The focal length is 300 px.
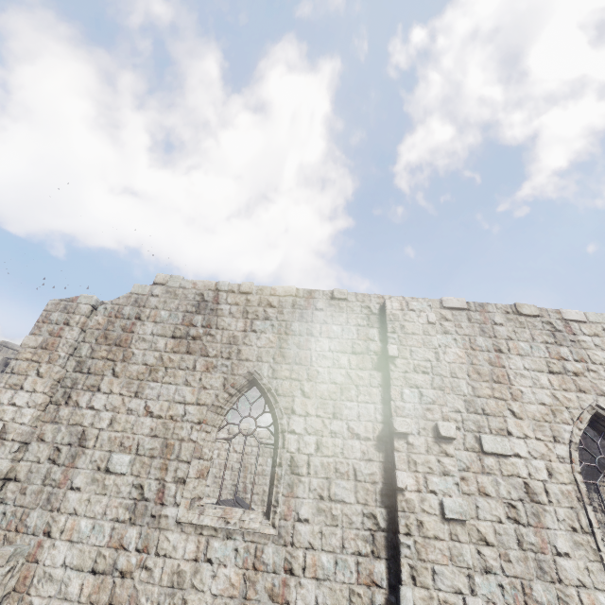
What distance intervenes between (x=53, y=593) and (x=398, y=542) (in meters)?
6.62

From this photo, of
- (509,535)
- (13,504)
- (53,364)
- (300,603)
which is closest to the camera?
(300,603)

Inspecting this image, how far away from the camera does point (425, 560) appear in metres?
5.55

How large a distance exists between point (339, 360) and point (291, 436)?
220 centimetres

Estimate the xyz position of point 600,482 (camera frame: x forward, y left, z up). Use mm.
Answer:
(13102, -12917, -7800)

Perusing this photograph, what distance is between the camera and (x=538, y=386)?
7.51 meters

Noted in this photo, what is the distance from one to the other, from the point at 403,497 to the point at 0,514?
8.41 metres

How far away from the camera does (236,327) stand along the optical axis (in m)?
8.57

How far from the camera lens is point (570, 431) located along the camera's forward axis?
22.8 feet

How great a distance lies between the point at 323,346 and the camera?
8.16 metres

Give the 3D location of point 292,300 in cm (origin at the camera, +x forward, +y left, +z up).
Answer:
(896, 29, 7)

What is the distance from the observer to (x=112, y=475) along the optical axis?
6734mm

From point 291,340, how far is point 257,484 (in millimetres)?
10524

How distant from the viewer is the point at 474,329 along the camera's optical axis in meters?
8.34

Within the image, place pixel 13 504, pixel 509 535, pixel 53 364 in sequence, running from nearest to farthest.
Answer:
pixel 509 535, pixel 13 504, pixel 53 364

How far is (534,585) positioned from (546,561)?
1.67 feet

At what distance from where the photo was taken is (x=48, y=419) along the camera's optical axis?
24.1 ft

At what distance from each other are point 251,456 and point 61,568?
1025 centimetres

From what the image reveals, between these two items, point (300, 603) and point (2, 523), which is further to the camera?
point (2, 523)

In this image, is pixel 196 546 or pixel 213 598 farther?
pixel 196 546

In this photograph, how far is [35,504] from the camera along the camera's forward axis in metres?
6.46

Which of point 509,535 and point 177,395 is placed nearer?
point 509,535

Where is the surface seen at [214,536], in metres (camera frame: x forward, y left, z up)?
(6.15, 1.80, -4.76)
